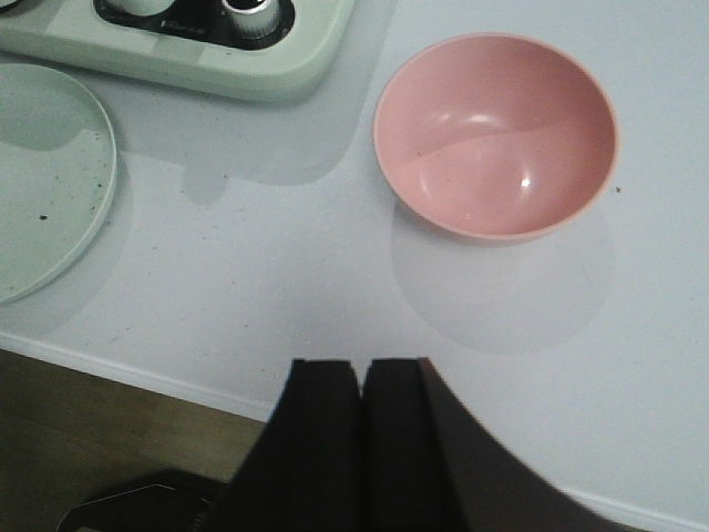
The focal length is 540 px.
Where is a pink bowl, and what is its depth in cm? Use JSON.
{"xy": [495, 137], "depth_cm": 35.8}
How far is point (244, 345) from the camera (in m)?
0.33
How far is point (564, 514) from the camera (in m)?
0.07
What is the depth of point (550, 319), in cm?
32.5
